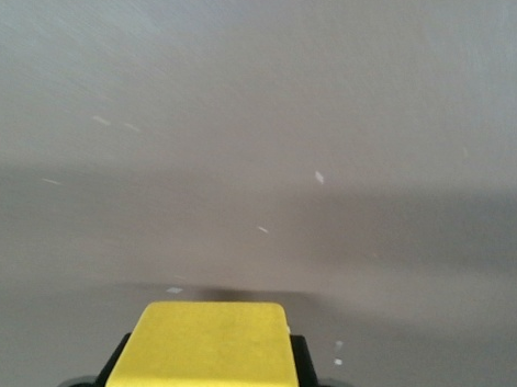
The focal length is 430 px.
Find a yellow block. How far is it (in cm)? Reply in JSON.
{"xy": [202, 386], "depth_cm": 10.6}
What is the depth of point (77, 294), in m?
0.189
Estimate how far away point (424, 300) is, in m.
0.174
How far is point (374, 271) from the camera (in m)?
0.173
